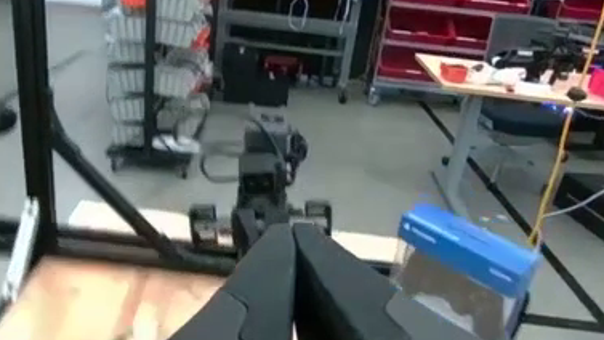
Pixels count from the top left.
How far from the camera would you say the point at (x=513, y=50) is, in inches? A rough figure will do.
109 in.

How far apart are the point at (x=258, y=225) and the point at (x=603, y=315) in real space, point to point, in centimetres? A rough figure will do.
220 cm.

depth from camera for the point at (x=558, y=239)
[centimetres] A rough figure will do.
287 cm.

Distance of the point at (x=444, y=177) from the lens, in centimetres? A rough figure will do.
336 cm.

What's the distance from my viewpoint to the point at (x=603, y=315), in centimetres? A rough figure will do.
233 cm.

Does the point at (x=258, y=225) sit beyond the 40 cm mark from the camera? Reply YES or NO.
YES.

